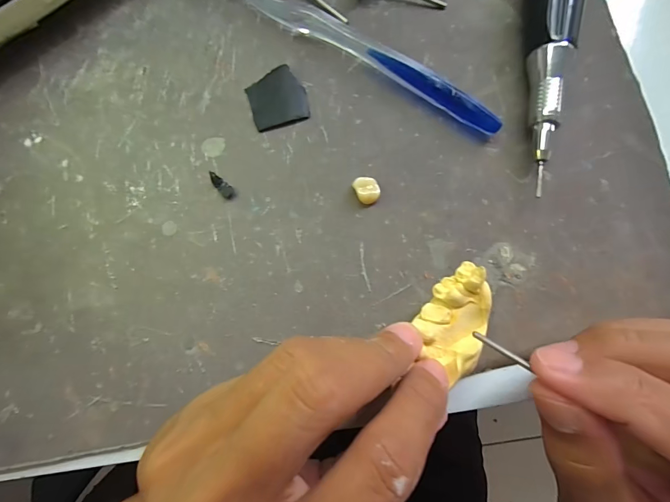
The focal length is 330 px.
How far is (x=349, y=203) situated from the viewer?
15.5cm

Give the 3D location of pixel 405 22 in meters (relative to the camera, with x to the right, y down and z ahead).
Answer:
(0.037, -0.120, 0.174)

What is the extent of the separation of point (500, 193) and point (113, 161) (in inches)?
7.23

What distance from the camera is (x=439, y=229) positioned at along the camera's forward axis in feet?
0.50

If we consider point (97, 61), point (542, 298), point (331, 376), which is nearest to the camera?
point (331, 376)

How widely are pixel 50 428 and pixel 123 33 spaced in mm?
189

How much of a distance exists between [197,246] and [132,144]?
0.06 meters

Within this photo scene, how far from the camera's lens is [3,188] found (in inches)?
6.06

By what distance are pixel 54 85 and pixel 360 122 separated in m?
0.15

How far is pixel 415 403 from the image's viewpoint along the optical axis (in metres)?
0.10

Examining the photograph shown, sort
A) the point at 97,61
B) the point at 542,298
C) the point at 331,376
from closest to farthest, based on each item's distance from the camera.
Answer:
1. the point at 331,376
2. the point at 542,298
3. the point at 97,61

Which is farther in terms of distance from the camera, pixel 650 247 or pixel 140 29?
pixel 140 29

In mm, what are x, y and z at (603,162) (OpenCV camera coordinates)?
(129, -43, 160)

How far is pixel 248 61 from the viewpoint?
0.17 metres

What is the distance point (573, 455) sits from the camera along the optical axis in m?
0.10

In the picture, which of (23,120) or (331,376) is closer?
(331,376)

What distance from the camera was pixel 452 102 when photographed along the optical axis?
0.15 metres

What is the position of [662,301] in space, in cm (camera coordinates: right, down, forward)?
(14.7, 2.3, 14.9)

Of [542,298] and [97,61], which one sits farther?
[97,61]

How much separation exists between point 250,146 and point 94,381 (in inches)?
4.83

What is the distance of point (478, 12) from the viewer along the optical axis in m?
0.17

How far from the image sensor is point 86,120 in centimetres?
16.2

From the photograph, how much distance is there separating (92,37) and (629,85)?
0.893ft
